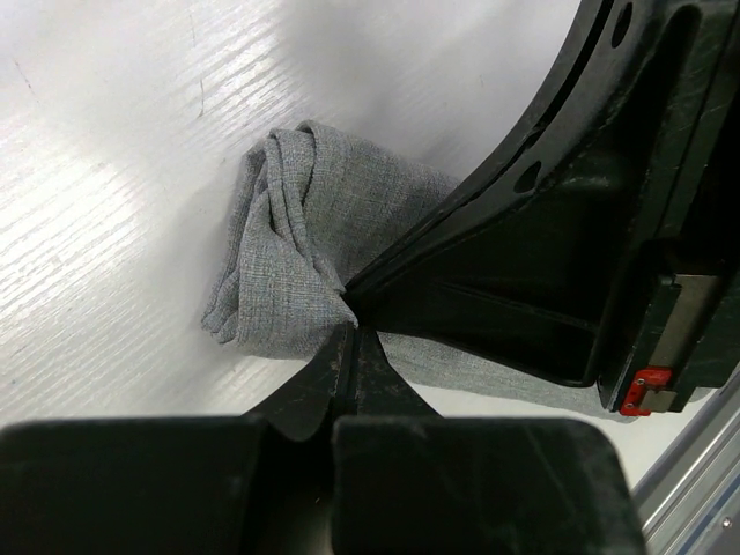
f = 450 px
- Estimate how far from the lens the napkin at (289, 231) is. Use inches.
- 6.0 in
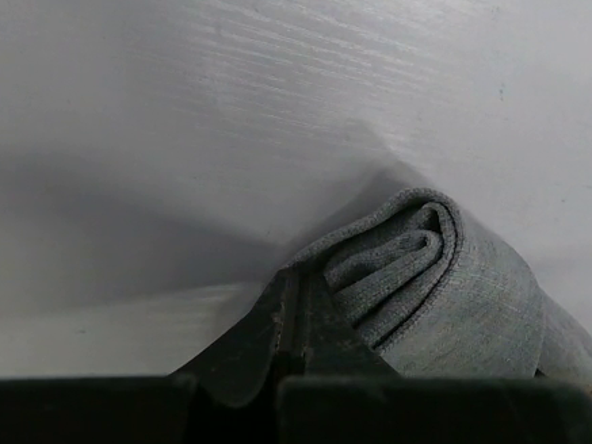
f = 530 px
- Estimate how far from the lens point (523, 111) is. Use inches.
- 6.2 in
